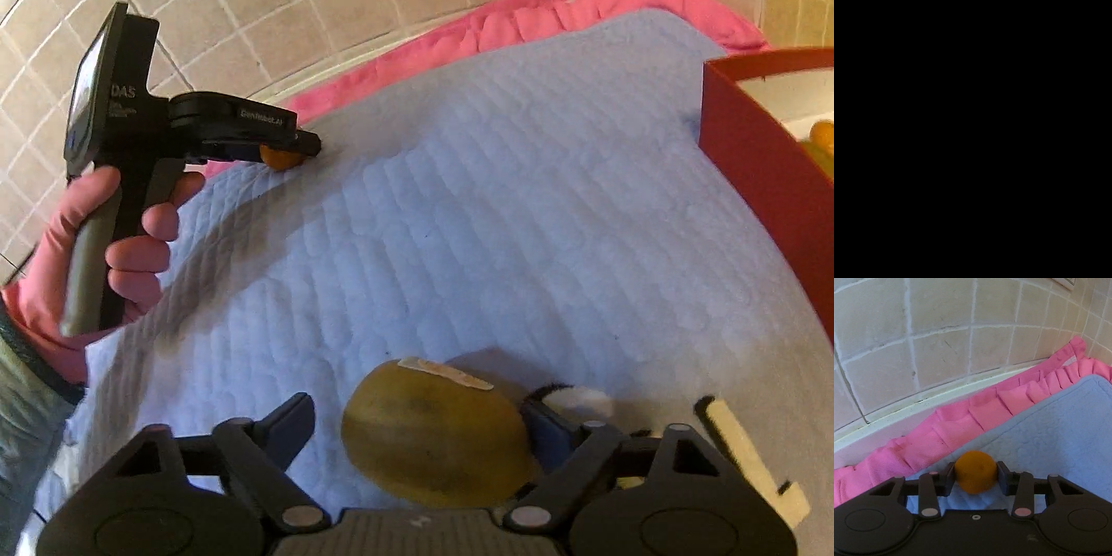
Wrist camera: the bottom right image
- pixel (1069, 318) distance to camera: 25.4 cm
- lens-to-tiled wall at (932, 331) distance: 14.9 cm
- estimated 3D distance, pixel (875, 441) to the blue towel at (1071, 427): 27.4 cm
